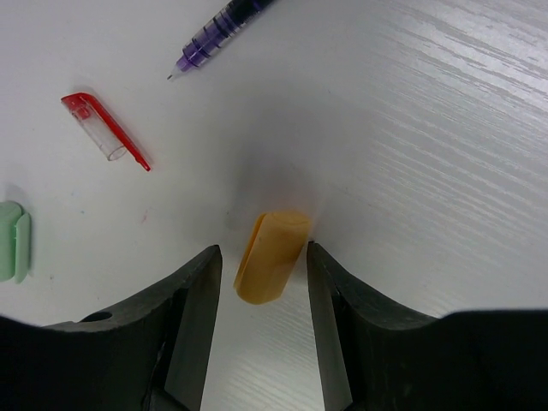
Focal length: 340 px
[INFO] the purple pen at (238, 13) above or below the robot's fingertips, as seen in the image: above
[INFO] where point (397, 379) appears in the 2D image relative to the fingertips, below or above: below
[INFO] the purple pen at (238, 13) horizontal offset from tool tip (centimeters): left: 0.8
